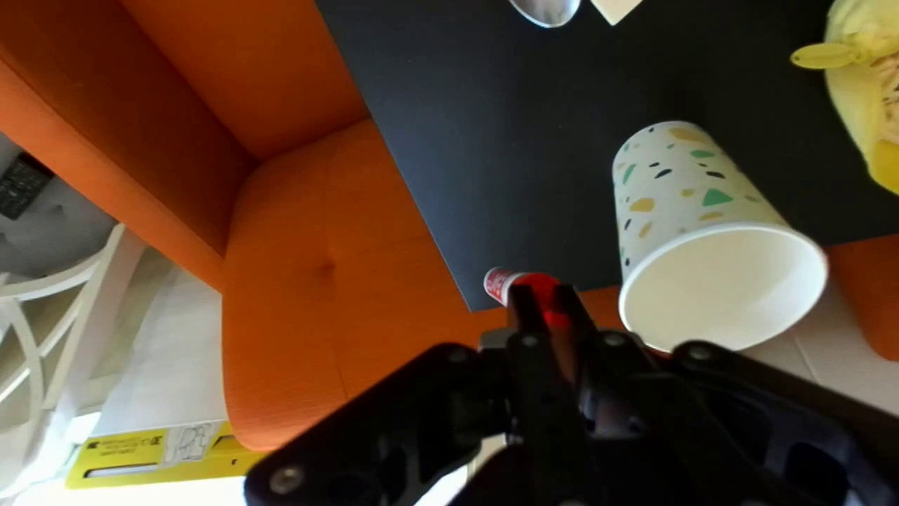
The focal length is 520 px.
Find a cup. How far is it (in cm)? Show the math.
Pixel: (722, 271)
Edge pixels: (612, 175), (771, 336)
Size in the image = √((771 − 612)² + (336 − 175)²) = 226 px
Actual size ≈ 11.7 cm
Distance from the camera = focal length × actual size ÷ size in the image = 520 × 11.7 ÷ 226 = 26.9 cm
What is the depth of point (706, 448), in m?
0.082
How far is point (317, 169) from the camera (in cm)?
72.5
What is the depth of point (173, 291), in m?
0.968
